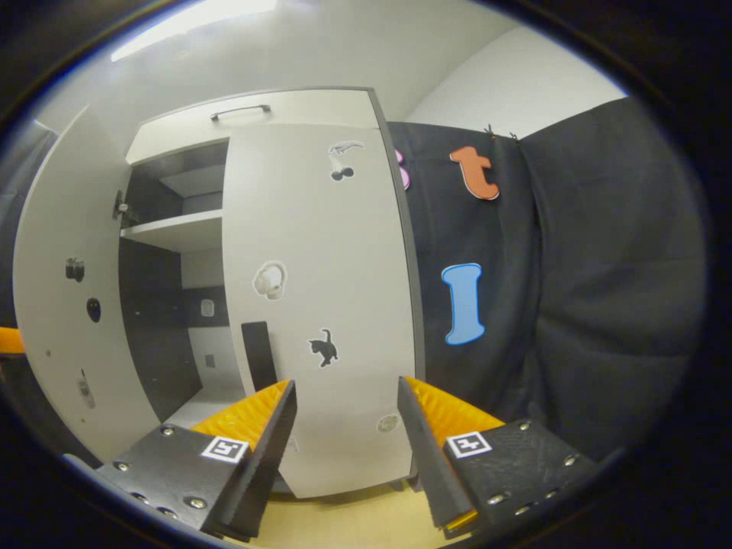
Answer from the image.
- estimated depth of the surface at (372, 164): 34.8 cm
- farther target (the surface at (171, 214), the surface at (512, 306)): The surface at (512, 306)
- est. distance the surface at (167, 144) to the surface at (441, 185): 81.7 cm
